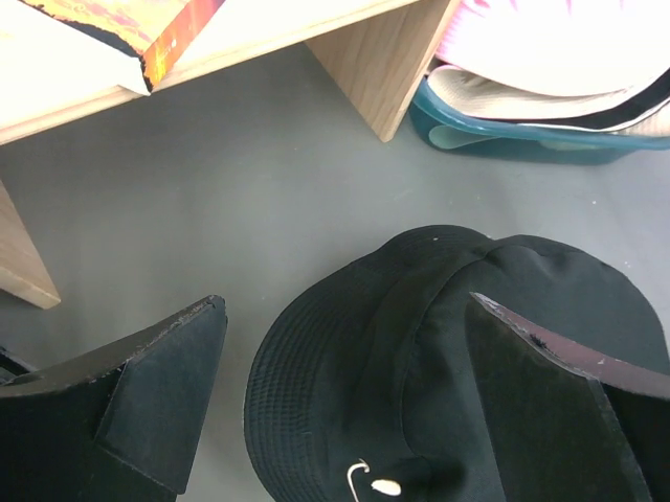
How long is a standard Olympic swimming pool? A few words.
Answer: 50 meters long
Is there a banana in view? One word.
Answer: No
Do you think the surface at (621, 482) or the surface at (559, 340) is closer to the camera?
Answer: surface at (621, 482)
Order the surface at (8, 205) and the black hat located at (440, 346) by distance to the camera: which is closest?
Answer: black hat located at (440, 346)
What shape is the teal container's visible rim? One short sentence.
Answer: The visible rim is curved, with a rounded corner.
Between the black hat located at (440, 346) and the surface at (8, 205), how far is it, in millimetres? Just the number.
Answer: 407
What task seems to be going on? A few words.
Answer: Picking up a hat
